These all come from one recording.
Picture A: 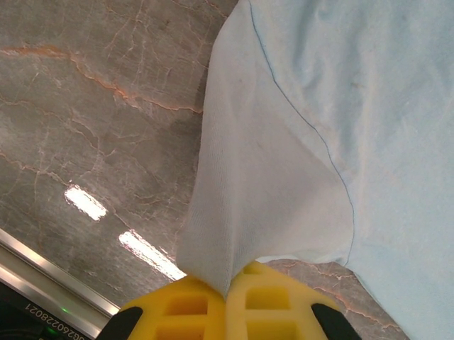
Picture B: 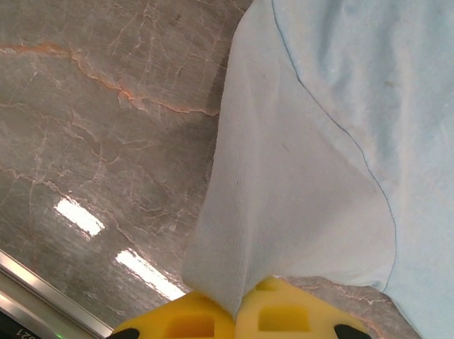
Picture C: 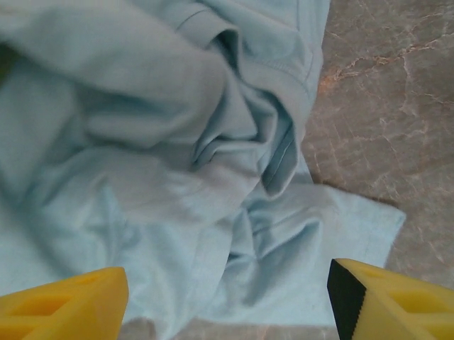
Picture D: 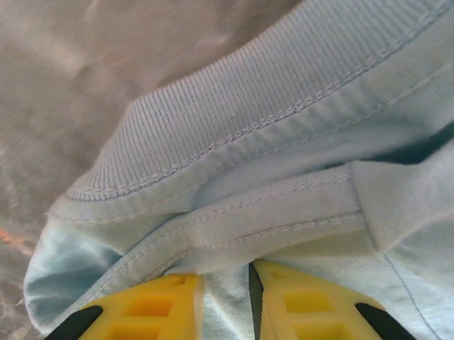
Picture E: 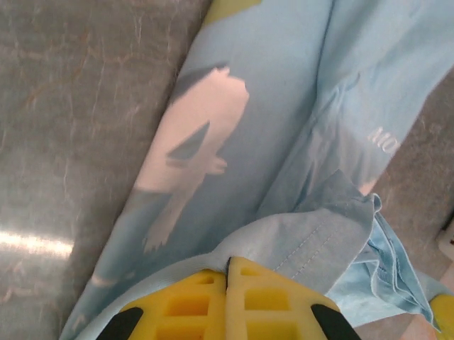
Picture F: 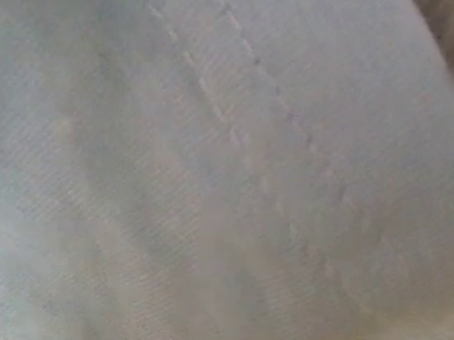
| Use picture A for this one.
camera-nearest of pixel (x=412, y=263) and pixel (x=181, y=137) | pixel (x=181, y=137) |
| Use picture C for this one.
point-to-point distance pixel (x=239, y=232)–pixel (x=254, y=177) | 1.7 inches |
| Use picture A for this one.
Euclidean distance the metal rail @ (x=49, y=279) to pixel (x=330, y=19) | 11.0 inches |
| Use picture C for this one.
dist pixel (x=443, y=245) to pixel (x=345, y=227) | 3.5 inches |
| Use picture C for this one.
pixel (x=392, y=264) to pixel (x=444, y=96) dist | 5.4 inches |
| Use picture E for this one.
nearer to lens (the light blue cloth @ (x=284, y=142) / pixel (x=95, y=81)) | pixel (x=95, y=81) |
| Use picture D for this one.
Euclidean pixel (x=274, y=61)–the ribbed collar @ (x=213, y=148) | 1.0 inches |
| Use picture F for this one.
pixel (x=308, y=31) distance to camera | 2.5 inches |
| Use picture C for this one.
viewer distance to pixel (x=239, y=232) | 7.5 inches |
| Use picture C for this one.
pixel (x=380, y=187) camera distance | 8.5 inches |
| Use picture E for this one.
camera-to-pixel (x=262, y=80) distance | 6.9 inches |
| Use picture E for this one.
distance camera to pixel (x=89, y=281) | 6.5 inches |
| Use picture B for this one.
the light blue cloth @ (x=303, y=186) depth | 8.4 inches |
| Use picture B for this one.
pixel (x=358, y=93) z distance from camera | 8.3 inches |
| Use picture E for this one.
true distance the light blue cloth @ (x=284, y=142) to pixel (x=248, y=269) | 5.5 inches |
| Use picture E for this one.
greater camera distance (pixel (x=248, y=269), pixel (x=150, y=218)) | pixel (x=150, y=218) |
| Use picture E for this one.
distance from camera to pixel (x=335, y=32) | 6.8 inches |
